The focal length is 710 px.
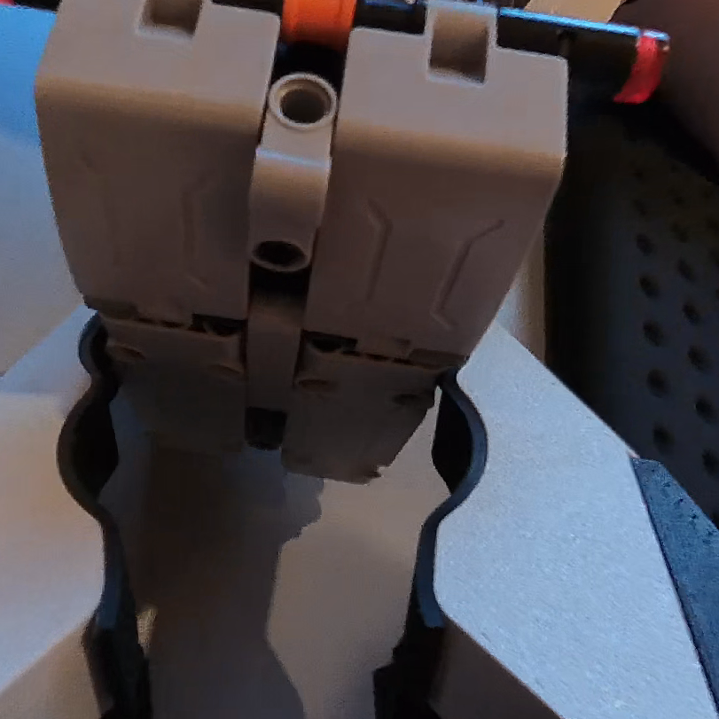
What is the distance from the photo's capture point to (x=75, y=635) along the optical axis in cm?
6.7

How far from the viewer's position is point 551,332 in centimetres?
27.0

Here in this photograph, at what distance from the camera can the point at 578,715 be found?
6.5 cm

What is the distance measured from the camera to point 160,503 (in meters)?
0.165

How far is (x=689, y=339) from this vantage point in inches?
11.05

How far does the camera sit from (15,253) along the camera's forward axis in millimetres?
171

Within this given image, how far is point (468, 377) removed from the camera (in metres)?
0.108

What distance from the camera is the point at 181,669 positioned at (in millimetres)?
152

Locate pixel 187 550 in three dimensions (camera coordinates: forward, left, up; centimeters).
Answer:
(16.4, 4.1, -4.5)

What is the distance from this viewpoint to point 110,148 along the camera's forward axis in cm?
7.5
